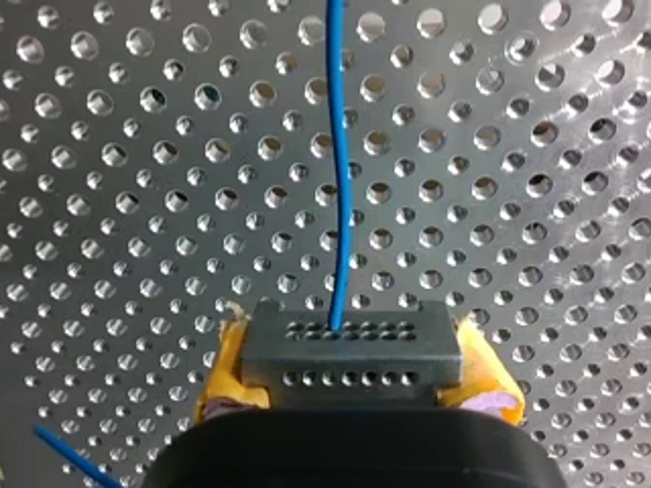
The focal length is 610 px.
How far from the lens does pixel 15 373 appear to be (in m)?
0.30

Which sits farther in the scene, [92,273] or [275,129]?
[92,273]

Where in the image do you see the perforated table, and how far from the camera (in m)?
(566, 204), 0.236 m

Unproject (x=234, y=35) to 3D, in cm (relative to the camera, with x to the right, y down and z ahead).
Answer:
(-3.1, -7.1, 21.3)

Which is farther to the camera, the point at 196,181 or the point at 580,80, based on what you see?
the point at 196,181

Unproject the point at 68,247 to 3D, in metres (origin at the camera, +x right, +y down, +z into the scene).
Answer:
(-0.107, 0.001, 0.259)

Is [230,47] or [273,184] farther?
[273,184]

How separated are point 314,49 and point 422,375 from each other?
137 millimetres

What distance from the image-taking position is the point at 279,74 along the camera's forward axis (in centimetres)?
21.8

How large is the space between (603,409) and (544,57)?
0.547 ft

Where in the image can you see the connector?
(350, 338)

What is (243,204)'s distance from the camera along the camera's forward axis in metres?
0.24

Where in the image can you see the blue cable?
(344, 204)

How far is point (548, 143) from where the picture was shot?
8.82 inches

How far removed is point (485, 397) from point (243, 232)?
0.15 meters

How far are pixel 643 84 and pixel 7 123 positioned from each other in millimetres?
230

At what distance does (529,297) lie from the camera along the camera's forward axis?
0.26 meters

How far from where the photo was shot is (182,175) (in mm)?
239

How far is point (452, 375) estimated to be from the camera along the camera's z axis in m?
0.11

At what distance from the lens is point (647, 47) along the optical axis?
205 millimetres
